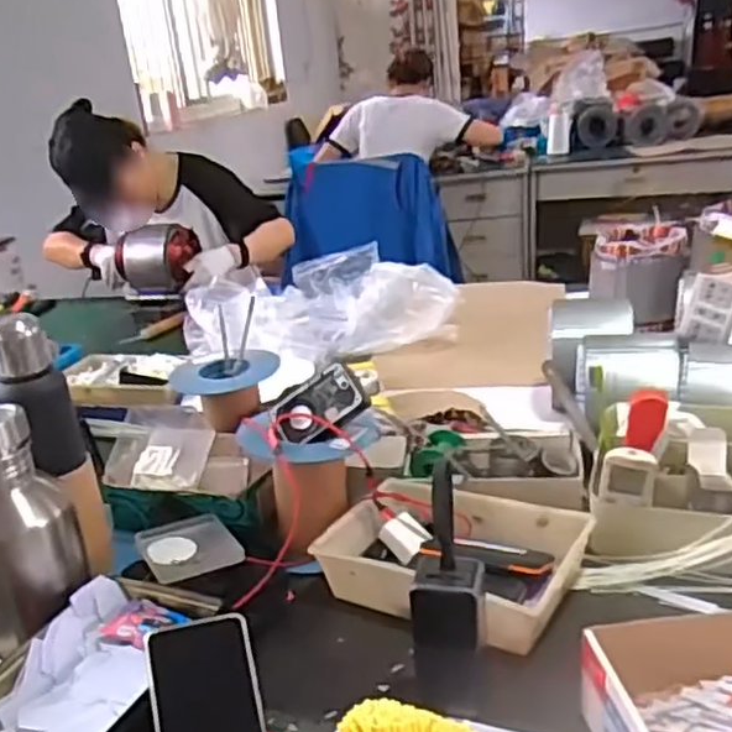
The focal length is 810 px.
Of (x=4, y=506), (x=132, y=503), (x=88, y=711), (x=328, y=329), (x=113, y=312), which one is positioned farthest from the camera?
(x=113, y=312)

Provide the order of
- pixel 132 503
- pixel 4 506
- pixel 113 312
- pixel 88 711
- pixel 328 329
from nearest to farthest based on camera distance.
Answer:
pixel 88 711, pixel 4 506, pixel 132 503, pixel 328 329, pixel 113 312

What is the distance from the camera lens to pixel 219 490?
947 mm

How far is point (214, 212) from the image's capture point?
208.2 cm

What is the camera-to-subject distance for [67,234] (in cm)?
207.2

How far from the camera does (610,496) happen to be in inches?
33.34

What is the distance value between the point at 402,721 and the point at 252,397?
2.170 feet

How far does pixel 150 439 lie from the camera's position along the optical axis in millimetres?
989

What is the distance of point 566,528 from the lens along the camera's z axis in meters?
0.84

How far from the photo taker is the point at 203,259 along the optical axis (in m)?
1.89

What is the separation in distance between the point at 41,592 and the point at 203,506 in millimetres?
221

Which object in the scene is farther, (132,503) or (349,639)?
(132,503)

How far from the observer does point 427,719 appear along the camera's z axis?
1.770ft

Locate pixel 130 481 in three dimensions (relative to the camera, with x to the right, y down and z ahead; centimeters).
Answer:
(-28.7, 14.0, 95.6)

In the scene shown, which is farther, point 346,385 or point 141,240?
point 141,240

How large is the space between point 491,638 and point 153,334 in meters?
1.22

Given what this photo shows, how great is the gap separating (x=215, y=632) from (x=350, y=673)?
0.526ft

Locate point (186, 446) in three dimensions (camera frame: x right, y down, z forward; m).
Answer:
(-0.218, 0.098, 0.958)

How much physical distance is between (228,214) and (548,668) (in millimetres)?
1613

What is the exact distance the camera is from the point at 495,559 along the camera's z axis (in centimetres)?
80.0

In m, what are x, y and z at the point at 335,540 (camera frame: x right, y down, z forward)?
(-0.034, 0.188, 0.856)

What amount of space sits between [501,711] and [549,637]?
3.89 inches

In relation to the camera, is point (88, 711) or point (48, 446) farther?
point (48, 446)
